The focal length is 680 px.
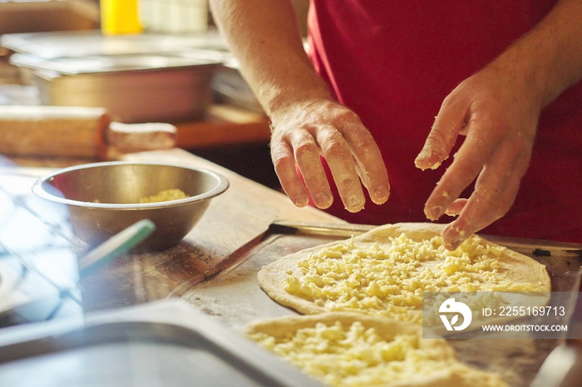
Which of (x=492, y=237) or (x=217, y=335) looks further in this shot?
(x=492, y=237)

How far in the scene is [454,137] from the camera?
122 centimetres

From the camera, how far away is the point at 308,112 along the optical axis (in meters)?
1.45

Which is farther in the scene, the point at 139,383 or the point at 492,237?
the point at 492,237

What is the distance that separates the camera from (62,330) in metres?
0.72

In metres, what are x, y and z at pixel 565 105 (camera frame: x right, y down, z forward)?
(0.65, -0.21, 1.61)

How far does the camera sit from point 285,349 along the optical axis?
0.96 metres

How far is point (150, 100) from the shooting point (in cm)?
289

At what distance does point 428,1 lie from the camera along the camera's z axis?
1646mm

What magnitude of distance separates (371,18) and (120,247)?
1.12 metres

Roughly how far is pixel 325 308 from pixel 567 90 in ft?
2.82

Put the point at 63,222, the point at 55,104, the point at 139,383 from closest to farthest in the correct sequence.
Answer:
the point at 139,383, the point at 63,222, the point at 55,104

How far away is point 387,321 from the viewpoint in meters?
1.03

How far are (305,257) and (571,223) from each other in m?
0.69

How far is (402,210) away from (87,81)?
4.96ft

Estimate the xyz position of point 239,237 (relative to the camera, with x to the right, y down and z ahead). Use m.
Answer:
(-0.12, 0.10, 1.57)

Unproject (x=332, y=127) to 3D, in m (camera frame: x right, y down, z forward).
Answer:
(0.08, -0.13, 1.34)

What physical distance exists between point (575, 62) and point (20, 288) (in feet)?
3.80

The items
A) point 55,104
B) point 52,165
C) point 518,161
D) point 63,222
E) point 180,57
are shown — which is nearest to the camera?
point 518,161

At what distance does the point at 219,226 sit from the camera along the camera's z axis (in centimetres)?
164

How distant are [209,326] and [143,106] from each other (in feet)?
7.42

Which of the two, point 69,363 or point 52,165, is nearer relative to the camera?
point 69,363

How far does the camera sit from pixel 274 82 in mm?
1646
